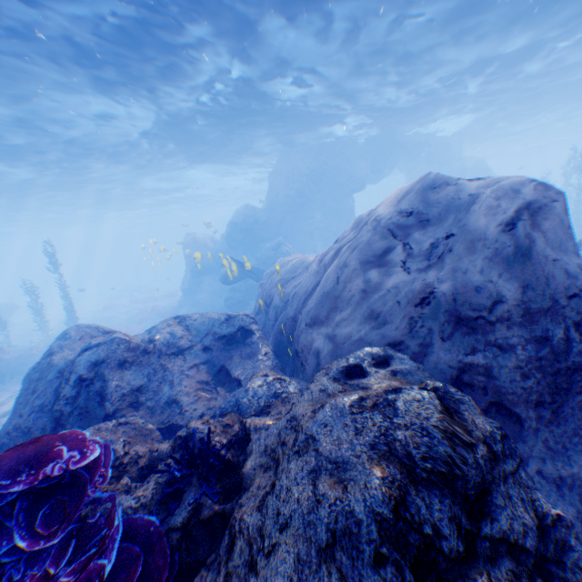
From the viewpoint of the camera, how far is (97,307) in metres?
37.7

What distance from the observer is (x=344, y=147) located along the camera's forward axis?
26.8m

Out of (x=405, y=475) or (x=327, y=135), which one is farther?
(x=327, y=135)

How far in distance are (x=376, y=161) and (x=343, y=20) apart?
18960 millimetres

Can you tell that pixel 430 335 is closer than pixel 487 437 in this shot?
No

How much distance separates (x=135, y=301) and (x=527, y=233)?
4015 cm

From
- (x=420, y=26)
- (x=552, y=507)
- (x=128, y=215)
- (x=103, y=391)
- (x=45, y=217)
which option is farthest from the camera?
(x=128, y=215)

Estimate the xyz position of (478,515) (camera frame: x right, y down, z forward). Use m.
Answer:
(1.03, 1.23, 1.59)

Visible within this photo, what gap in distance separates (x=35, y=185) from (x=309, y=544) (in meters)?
33.5

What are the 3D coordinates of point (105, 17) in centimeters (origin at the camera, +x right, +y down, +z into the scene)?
(-586, -866, 922)

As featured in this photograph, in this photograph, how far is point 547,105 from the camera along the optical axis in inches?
1041

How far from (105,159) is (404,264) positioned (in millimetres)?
24903

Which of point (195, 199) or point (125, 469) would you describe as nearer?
point (125, 469)

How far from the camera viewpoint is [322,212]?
27.9 m

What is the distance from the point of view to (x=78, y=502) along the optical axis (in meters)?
2.05

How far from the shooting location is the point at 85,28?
31.2ft

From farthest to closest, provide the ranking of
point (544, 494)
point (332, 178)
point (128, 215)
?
point (128, 215) > point (332, 178) > point (544, 494)

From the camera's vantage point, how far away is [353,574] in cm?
138

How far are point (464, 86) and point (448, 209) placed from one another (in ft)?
69.2

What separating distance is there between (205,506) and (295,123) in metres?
22.8

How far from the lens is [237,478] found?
8.07ft

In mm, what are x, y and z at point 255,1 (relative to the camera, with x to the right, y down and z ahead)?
(-1178, -9502, 9547)

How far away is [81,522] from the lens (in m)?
2.27
